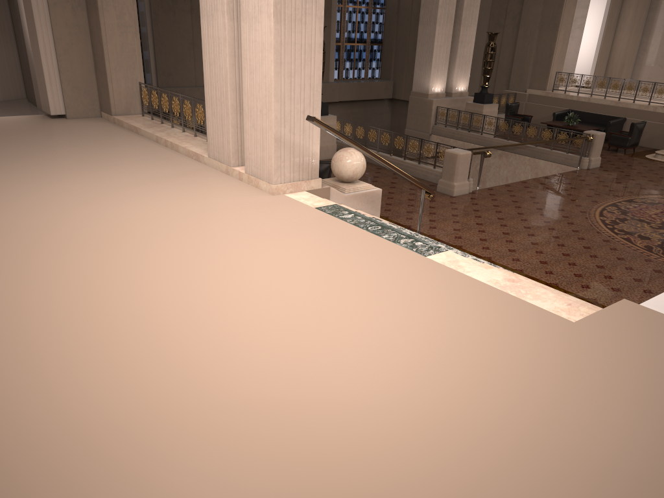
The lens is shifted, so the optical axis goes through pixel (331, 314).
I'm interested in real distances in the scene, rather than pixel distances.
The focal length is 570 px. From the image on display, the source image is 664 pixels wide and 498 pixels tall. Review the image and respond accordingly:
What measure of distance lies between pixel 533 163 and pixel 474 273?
10.8 m

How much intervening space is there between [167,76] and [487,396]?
18312 mm

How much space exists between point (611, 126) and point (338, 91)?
10.3 m

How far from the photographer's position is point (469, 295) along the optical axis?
4.72 meters

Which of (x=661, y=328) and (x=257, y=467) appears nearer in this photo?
(x=257, y=467)

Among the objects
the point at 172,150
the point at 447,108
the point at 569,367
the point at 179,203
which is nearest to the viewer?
the point at 569,367

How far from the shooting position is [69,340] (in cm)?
381

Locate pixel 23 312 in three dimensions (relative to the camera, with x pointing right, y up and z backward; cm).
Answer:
(-224, 2, -413)

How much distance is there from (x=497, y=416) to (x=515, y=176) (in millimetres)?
13164

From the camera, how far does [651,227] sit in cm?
983

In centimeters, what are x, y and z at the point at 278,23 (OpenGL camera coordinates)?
(-59, 319, -626)

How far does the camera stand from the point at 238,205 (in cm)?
664

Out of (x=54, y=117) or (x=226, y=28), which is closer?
(x=226, y=28)

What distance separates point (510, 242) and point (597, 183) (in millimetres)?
5057

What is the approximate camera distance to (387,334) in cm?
406

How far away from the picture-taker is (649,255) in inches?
337

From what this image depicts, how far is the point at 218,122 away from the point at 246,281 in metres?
3.87

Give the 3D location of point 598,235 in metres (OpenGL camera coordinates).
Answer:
(4.33, 1.29, -9.30)

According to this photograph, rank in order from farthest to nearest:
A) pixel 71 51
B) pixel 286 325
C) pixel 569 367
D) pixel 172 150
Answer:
1. pixel 71 51
2. pixel 172 150
3. pixel 286 325
4. pixel 569 367

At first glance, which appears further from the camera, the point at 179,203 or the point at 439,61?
the point at 439,61

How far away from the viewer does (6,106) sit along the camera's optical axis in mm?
15921

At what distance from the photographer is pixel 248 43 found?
669 cm

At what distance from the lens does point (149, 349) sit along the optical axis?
3757mm
